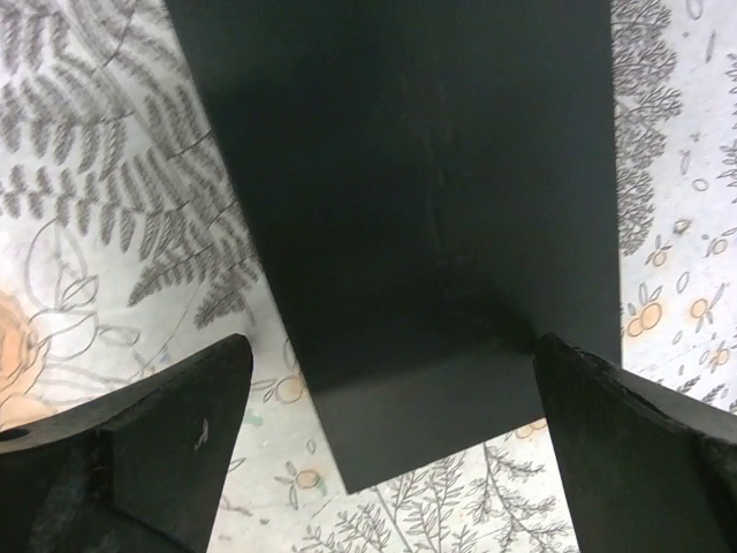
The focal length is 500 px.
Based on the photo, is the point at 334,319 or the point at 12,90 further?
the point at 334,319

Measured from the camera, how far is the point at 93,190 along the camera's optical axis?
0.131 m

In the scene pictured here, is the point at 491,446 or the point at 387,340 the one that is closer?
the point at 387,340

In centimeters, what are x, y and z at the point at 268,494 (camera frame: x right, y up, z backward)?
(-3.6, -7.8, -17.9)

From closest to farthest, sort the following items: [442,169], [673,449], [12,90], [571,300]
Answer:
[673,449] → [12,90] → [442,169] → [571,300]

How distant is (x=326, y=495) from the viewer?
186 mm

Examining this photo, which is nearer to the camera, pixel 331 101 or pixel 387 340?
pixel 331 101

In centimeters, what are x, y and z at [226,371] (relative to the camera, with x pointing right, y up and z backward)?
(-3.6, -2.4, -12.8)

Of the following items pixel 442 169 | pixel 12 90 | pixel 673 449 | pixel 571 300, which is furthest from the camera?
pixel 571 300

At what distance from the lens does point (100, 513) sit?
0.076 meters

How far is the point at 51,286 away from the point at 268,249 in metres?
0.058

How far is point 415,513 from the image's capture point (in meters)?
0.200

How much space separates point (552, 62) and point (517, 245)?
2.23 inches

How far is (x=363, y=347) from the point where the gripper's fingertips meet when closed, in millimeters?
18

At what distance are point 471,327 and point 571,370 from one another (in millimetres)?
57

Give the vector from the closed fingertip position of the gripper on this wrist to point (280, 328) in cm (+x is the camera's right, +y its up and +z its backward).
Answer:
(-3.4, 0.4, -0.8)

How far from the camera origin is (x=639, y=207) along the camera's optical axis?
17.1 cm

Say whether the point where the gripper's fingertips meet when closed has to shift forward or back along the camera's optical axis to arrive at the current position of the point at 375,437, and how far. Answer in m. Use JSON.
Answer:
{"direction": "forward", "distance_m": 0.030}

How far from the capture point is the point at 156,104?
127mm

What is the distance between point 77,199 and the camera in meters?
0.130

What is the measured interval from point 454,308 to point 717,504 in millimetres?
107

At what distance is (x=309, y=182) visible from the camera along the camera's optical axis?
0.141 m

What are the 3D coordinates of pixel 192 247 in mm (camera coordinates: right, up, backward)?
(-49, 8, -141)

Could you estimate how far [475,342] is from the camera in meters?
0.173

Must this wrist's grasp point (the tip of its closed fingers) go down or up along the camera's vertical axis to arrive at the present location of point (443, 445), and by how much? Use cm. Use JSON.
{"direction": "down", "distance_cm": 4.4}

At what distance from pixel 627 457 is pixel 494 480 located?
0.128m
